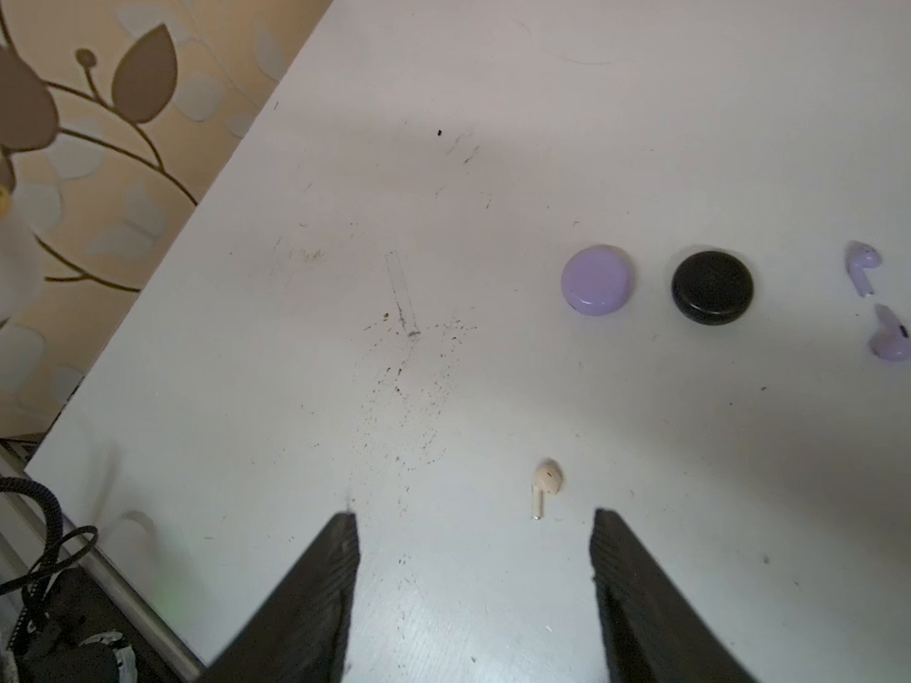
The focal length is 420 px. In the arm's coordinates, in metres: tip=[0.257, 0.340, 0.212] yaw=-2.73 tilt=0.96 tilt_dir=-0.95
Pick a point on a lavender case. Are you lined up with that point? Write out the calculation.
Lavender case: pixel (598, 280)
Going straight down, the gripper lands at: (560, 526)
Error right in the image ≈ 0.044 m
Error up in the image ≈ 0.148 m
Image right, in the arm's axes = (cos(yaw), sin(yaw)) = (cos(-2.73), sin(-2.73)) = (-0.916, -0.400)
Image up, in the arm's axes = (-sin(yaw), cos(yaw)) = (0.400, -0.916)
Move = error right × image right + error up × image up = 0.044 × (-0.916, -0.400) + 0.148 × (0.400, -0.916) = (0.019, -0.153) m
New position = tip + move = (0.257, 0.340) + (0.019, -0.153) = (0.276, 0.187) m
Length of the move = √(0.019² + (-0.153)²) = 0.154 m
Lined up (within 0.02 m)? 0.154 ≥ 0.02, so no
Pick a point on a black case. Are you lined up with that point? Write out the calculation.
Black case: pixel (712, 286)
Going straight down, the gripper lands at: (560, 526)
Error right in the image ≈ 0.116 m
Error up in the image ≈ 0.133 m
Image right, in the arm's axes = (cos(yaw), sin(yaw)) = (cos(-2.73), sin(-2.73)) = (-0.916, -0.400)
Image up, in the arm's axes = (-sin(yaw), cos(yaw)) = (0.400, -0.916)
Move = error right × image right + error up × image up = 0.116 × (-0.916, -0.400) + 0.133 × (0.400, -0.916) = (-0.053, -0.168) m
New position = tip + move = (0.257, 0.340) + (-0.053, -0.168) = (0.204, 0.172) m
Length of the move = √((-0.053)² + (-0.168)²) = 0.176 m
Lined up (within 0.02 m)? 0.176 ≥ 0.02, so no
